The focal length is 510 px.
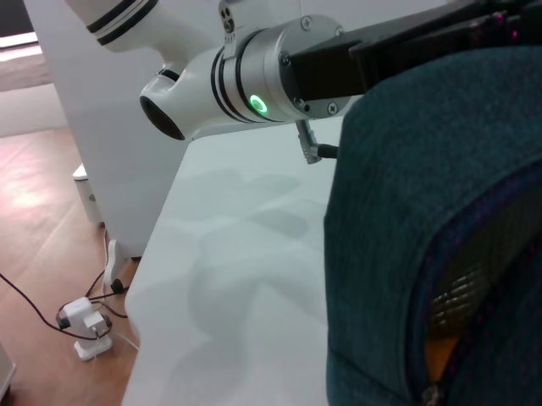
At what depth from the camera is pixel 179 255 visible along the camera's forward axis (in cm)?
46.2

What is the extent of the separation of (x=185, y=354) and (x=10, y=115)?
4003 millimetres

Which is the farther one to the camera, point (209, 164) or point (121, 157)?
point (121, 157)

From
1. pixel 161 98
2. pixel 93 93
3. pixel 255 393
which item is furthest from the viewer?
pixel 93 93

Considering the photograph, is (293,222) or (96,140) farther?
(96,140)

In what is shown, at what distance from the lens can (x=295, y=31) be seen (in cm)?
30.8

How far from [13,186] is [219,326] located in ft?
8.908

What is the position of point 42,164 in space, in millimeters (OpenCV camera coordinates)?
(-1350, -234, 2986)

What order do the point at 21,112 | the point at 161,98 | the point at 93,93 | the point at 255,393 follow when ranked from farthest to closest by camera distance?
the point at 21,112 → the point at 93,93 → the point at 161,98 → the point at 255,393

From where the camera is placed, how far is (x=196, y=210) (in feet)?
1.760

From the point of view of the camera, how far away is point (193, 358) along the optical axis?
34.7 cm

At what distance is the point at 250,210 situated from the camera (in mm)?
521

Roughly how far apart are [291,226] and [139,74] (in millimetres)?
1117

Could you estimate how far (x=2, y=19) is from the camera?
5.029m

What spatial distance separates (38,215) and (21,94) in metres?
2.376

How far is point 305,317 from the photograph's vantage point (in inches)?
14.48

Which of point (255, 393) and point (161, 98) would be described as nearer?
point (255, 393)

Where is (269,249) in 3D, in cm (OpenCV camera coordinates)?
(-0.6, 3.9, 45.2)

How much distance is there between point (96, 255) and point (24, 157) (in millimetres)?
1475

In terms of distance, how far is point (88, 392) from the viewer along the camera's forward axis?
1.387m

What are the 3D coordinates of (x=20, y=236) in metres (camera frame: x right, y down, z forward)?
(-1.097, 0.135, 2.219)

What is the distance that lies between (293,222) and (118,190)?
1.304 meters

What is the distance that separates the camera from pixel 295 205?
1.699ft
